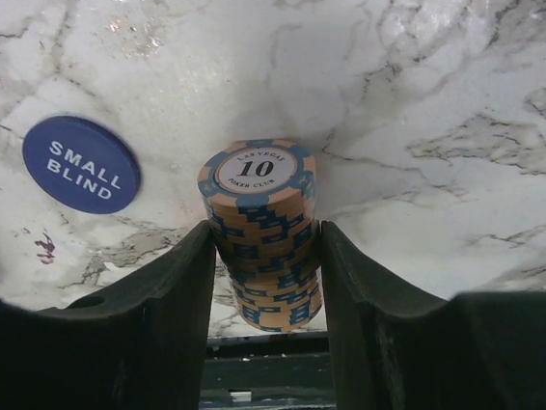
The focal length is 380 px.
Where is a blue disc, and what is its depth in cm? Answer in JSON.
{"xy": [76, 159], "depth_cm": 15.5}
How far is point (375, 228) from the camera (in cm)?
16.7
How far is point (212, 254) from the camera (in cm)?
13.6
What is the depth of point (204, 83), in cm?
13.3
